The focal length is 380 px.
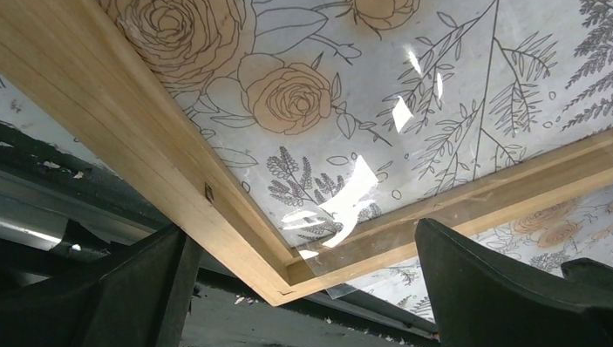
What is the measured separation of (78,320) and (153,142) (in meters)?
0.049

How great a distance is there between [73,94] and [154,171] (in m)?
0.030

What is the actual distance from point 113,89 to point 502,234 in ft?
0.705

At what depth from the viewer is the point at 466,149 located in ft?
0.503

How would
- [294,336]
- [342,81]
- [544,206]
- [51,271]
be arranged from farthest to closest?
[294,336], [544,206], [51,271], [342,81]

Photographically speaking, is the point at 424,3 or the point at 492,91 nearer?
the point at 424,3

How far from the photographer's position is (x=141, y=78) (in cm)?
10.0

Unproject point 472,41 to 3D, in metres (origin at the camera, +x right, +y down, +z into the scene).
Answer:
(0.052, -0.041, 0.115)

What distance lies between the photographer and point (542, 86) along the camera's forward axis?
5.35 inches

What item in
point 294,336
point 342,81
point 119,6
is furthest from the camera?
point 294,336

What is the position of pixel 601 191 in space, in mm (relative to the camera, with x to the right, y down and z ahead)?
(166, 10, 205)

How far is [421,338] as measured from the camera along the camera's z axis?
0.356 meters

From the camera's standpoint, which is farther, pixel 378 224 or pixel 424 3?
pixel 378 224

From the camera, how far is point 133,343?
0.303 ft

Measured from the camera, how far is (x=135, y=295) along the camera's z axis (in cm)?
9.3

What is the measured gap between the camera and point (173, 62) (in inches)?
3.97

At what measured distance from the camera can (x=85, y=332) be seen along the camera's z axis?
73 millimetres

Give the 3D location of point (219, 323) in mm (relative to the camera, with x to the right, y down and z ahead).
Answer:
(-51, 89, 222)

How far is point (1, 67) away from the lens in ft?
0.262

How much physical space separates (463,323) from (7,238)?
0.521ft

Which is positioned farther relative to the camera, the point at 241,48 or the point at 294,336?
the point at 294,336

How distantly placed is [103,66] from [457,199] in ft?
0.486

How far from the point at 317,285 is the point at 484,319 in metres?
0.104
